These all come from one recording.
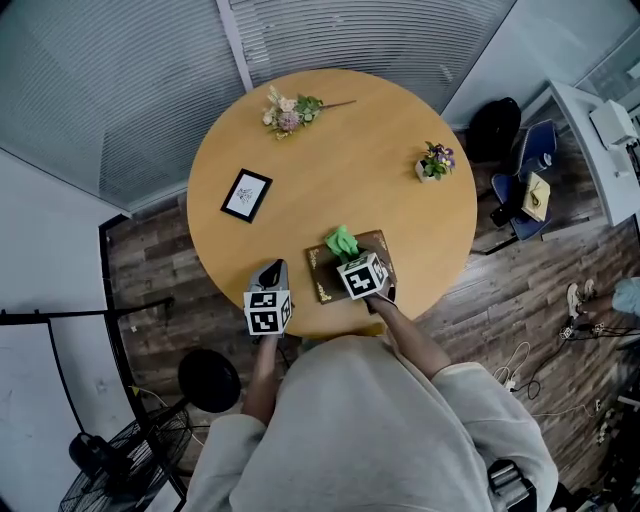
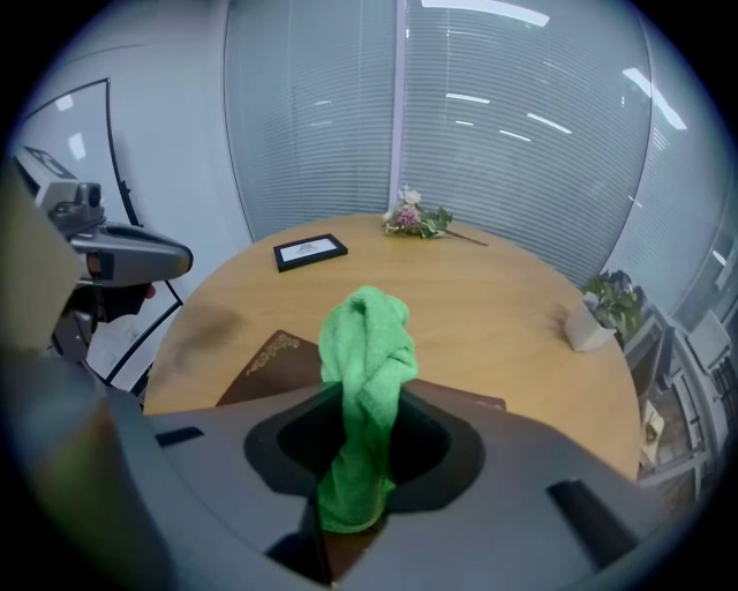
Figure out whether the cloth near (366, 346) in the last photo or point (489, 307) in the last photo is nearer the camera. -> cloth near (366, 346) in the last photo
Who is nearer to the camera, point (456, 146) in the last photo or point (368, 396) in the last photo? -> point (368, 396) in the last photo
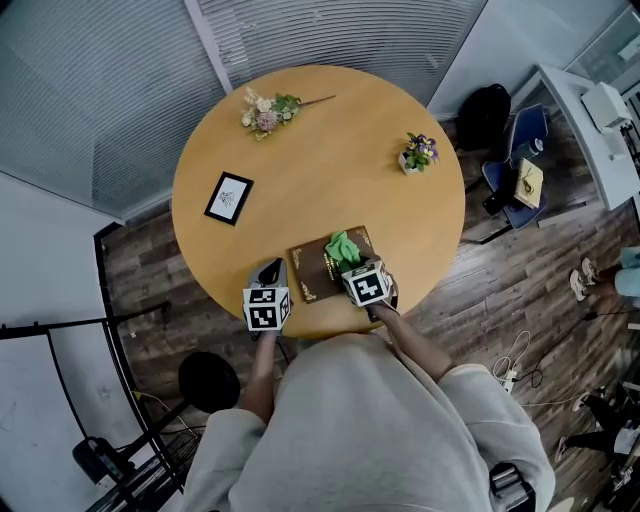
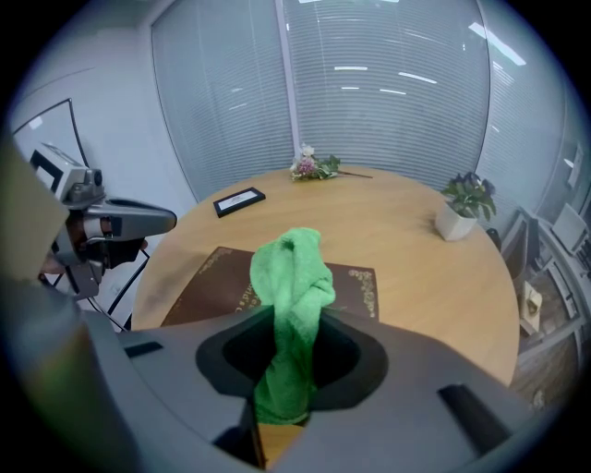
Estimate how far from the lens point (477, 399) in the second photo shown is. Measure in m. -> 0.116
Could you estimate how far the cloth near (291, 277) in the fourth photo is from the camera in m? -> 0.102
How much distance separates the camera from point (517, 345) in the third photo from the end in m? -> 0.203
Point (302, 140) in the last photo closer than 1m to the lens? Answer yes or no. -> yes
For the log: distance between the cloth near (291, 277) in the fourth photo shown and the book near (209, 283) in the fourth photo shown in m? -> 0.117
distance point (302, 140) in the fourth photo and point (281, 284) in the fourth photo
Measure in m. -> 0.801
